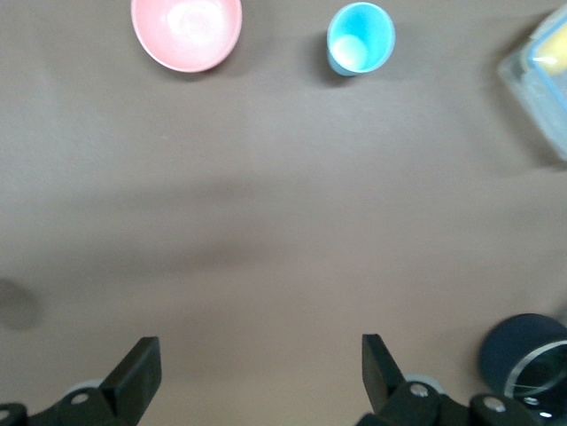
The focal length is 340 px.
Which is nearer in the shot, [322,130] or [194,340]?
[322,130]

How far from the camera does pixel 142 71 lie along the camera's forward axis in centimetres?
48.5

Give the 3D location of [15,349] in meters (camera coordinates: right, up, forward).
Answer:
(-0.453, -0.226, 0.570)

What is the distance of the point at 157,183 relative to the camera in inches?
20.35

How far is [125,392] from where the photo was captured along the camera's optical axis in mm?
116

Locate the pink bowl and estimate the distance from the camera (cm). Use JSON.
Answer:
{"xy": [187, 30], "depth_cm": 46.2}

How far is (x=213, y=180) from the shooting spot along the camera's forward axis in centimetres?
51.6

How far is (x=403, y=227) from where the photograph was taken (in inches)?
20.88

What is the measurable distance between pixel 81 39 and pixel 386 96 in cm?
43.8

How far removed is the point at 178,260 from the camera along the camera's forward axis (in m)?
0.54

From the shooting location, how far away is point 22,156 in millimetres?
507

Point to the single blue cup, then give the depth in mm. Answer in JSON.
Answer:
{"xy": [361, 38], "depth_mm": 461}

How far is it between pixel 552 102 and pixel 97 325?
2.404 feet

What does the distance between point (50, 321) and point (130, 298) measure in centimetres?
14.3

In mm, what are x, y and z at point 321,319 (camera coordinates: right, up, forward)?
(58, -173, 561)

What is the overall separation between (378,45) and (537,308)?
1.598ft

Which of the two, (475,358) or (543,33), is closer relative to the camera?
(543,33)

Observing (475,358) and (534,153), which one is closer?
(534,153)

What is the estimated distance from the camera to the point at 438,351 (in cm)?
57.2
